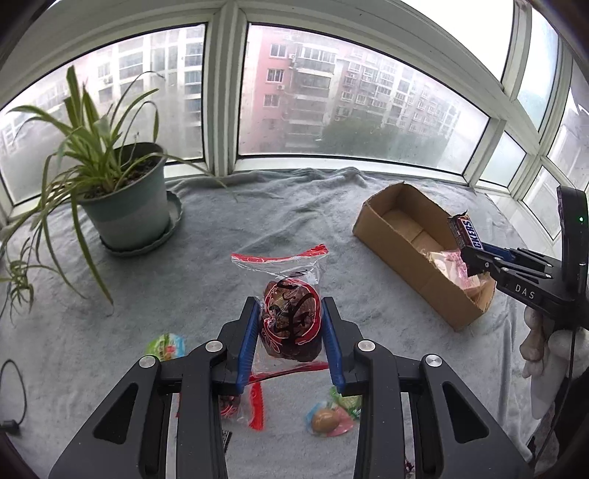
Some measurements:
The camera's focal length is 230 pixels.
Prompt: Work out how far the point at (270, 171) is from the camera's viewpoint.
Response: 43.6 centimetres

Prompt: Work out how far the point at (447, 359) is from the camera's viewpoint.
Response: 22.8 centimetres

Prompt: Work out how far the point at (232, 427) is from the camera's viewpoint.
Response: 16.0 centimetres

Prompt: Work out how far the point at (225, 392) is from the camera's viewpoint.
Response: 6.2 centimetres

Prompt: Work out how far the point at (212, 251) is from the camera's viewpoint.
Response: 29.8 centimetres

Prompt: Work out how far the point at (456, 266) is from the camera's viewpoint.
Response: 28.7 centimetres

